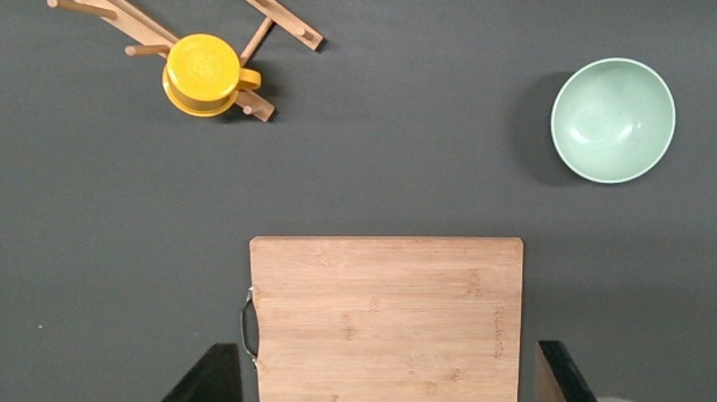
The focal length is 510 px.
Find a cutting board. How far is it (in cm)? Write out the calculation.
Position in the image: (382, 328)
Endpoints: (259, 328), (519, 328)
Span in pixels = 519 - 259 = 260 px
Real span: about 32.4 cm
Depth = focal length * real span / span in pixels = 510 * 32.4 / 260 = 63.6 cm
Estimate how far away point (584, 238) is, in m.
0.623
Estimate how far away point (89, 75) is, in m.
0.596
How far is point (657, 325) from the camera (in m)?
0.639
